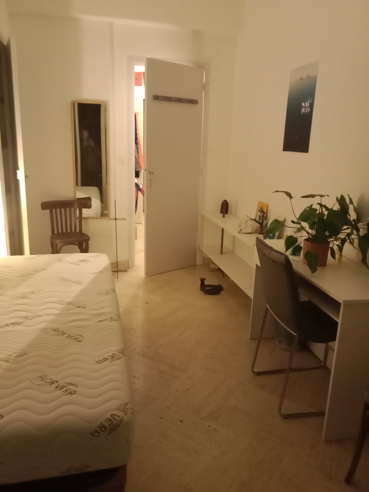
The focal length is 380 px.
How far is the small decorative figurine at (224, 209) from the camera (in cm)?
364.2
